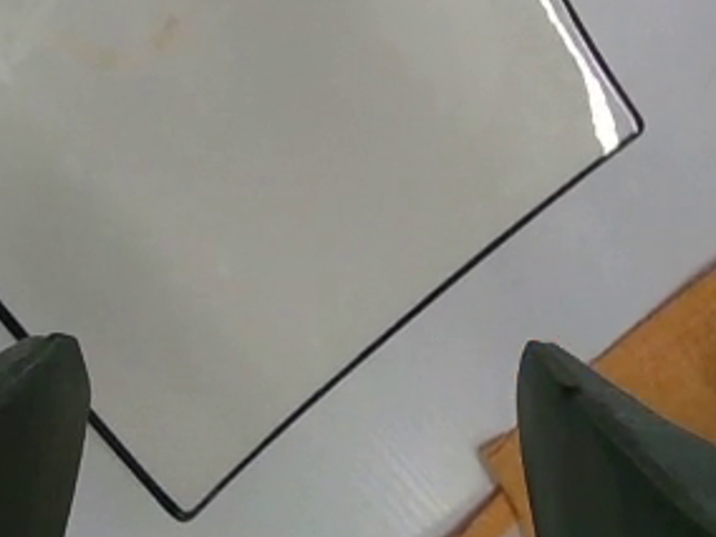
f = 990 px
Q1. The point at (384, 301) is how far from the camera?
Options: 164 cm | 78 cm | 37 cm
A1. 37 cm

Q2. The point at (66, 192) and the point at (313, 28): distance?
Options: 5 cm | 42 cm | 20 cm | 10 cm
A2. 10 cm

Q3. How far away from the viewer does the point at (66, 192) sit?
Options: 32 cm | 84 cm | 136 cm | 52 cm
A3. 32 cm

Q4. camera to the point at (412, 66) distance pls
Options: 64 cm | 36 cm
A4. 36 cm

Q5. Depth estimate for the point at (313, 28), please.
Options: 16 cm | 50 cm | 34 cm | 23 cm
A5. 34 cm

Q6. The point at (558, 71) is how far from the camera?
Options: 26 cm | 38 cm | 55 cm | 79 cm
A6. 38 cm

Q7. Depth of the point at (81, 323) from the viewer?
Options: 33 cm | 19 cm | 57 cm | 11 cm
A7. 33 cm

